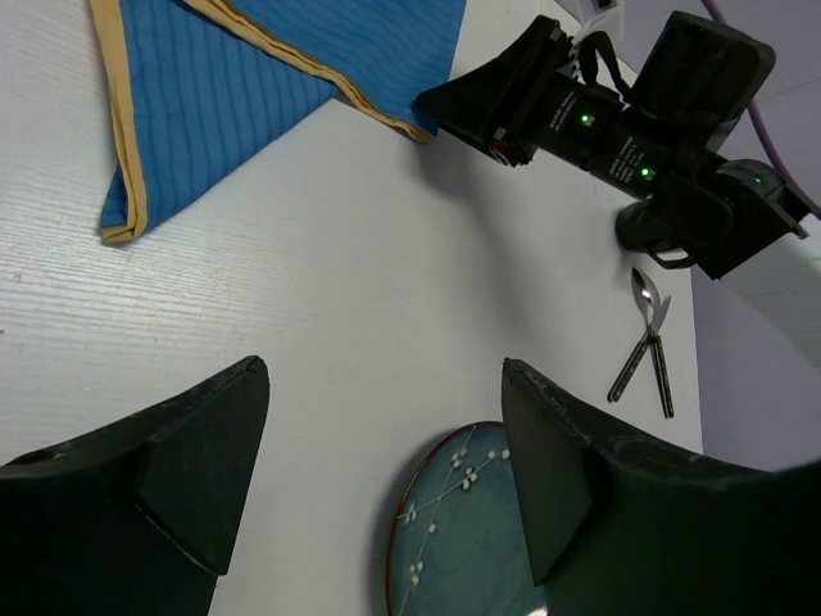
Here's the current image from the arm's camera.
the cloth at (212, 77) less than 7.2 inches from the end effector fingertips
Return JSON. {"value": false}
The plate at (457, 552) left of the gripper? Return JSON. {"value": false}
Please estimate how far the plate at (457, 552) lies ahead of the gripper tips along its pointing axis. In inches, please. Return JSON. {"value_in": 1.2}
